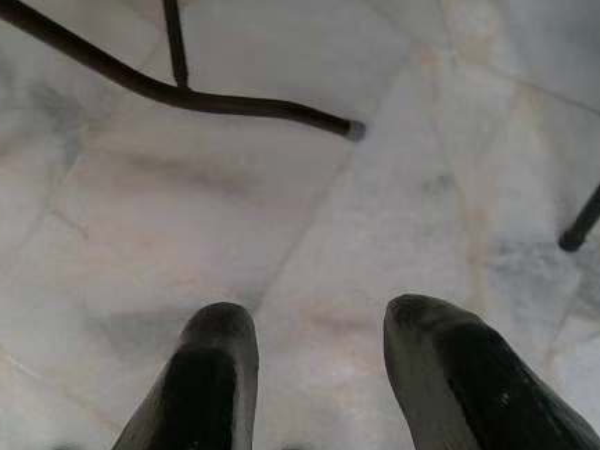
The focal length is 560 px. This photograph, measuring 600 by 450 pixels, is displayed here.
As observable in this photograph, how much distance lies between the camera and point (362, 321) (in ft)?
2.210

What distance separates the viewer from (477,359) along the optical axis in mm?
71

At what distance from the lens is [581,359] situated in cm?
66.1

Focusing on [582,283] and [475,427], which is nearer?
[475,427]

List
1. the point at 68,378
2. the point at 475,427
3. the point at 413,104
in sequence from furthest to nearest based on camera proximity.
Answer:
the point at 413,104, the point at 68,378, the point at 475,427

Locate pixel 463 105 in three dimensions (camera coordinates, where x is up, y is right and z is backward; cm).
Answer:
(15.2, 21.1, -75.5)

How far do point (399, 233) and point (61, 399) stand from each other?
459 millimetres

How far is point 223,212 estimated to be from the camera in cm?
72.1

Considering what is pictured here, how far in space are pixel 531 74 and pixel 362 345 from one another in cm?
42.0

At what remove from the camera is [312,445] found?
2.073 ft

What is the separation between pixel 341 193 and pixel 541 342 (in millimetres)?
294

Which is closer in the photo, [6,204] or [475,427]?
[475,427]

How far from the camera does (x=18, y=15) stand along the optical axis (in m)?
0.476

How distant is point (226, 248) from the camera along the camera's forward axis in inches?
27.83

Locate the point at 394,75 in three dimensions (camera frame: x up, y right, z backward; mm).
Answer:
(197, 124, -773)

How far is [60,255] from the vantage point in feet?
2.342

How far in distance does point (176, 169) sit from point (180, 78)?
0.482 ft

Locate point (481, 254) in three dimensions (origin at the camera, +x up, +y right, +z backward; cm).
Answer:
(-3.7, 21.9, -69.6)

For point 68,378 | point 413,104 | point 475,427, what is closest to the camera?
point 475,427

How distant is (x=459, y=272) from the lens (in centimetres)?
69.0

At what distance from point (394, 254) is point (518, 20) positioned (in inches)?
14.64

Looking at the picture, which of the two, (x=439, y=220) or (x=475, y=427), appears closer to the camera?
(x=475, y=427)

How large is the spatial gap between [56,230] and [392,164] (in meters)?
0.445
